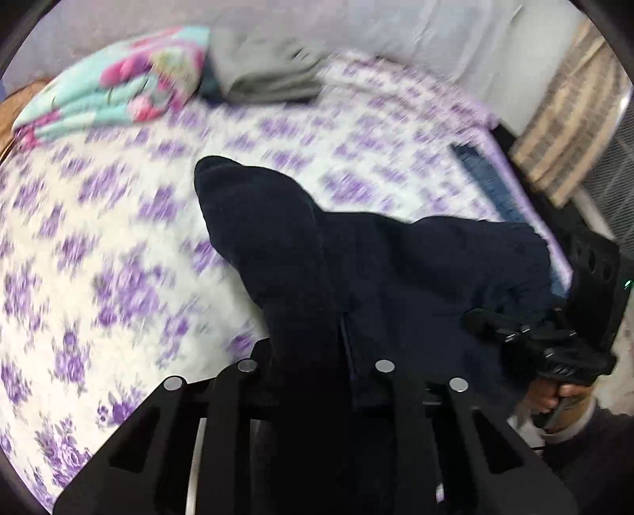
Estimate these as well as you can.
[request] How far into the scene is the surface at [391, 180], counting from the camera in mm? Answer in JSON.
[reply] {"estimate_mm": 341}
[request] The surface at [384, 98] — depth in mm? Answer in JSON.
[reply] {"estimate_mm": 551}
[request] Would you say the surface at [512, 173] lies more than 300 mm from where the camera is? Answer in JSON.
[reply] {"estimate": true}
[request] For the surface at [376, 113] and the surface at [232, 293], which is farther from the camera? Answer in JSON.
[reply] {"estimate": "surface at [376, 113]"}
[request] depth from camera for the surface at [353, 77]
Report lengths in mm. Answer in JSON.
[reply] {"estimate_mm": 529}
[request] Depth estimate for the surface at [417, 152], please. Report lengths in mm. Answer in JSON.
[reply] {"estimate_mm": 454}
